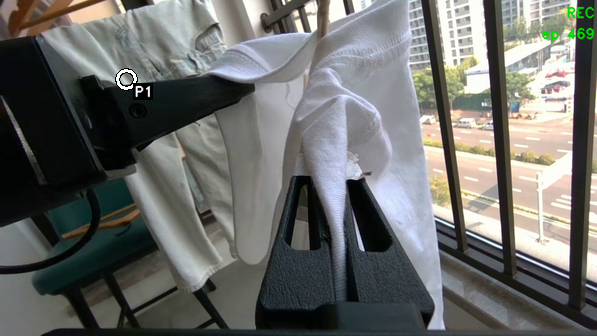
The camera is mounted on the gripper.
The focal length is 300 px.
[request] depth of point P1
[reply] About 80.6 cm.
